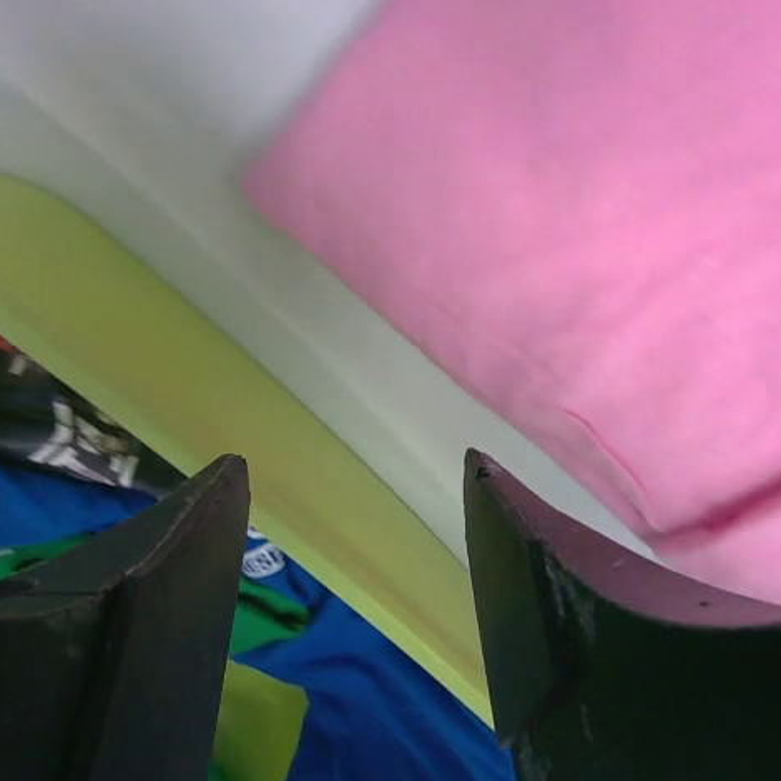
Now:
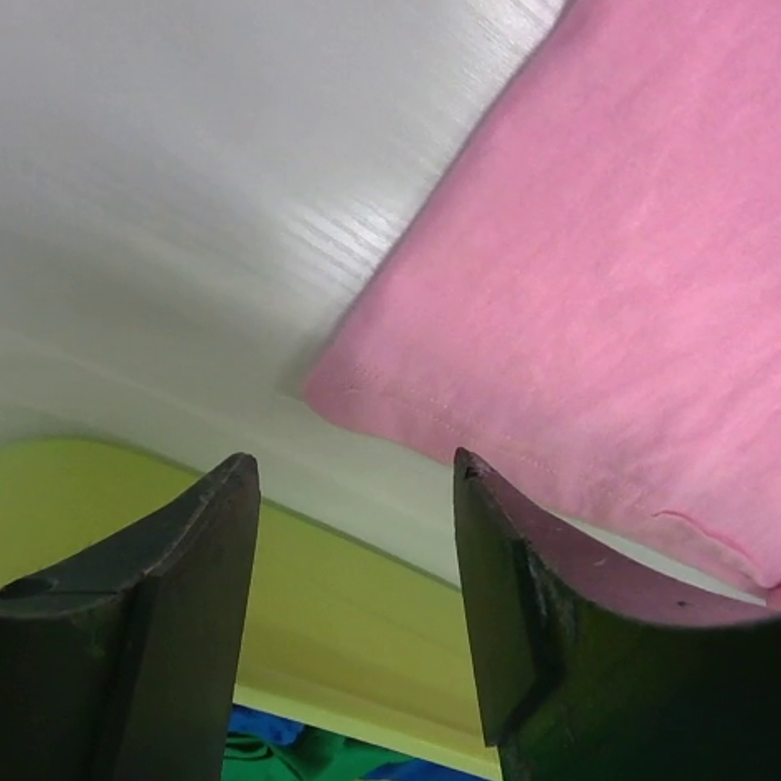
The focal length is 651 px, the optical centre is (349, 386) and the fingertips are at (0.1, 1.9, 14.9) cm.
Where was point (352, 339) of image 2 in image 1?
[294, 137]
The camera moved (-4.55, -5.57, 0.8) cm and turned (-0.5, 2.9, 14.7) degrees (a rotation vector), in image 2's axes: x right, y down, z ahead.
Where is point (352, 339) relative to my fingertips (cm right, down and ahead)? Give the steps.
Same point in image 1: (294, 137)
Lens distortion: small
Without the rotation = (294, 137) rotated by (0.5, -2.9, -14.7) degrees = (198, 155)
Shift in y = 155 - 339 = -184 px
Pixels from centre = 155 - 386 = -231 px
Depth = (focal length * move down - pixels from centre * move ahead) / shift = (651 * (-5.57) - (-231) * 0.8) / (-184) = (-3626.07 - (-184.8)) / (-184) = -3441.27 / (-184) = 18.7 cm
Right of the camera = (x - centre x) * depth / focal length = (352 - 349) * 18.7 / 651 = 0.1 cm
Down from the camera = (y - centre y) * depth / focal length = (339 - 386) * 18.7 / 651 = -1.4 cm
Offset = (right, down, depth) - fingertips = (0.1, -1.4, 18.7) - (0.1, 1.9, 14.9) = (0.0, -3.3, 3.8) cm
Between the fingers? no
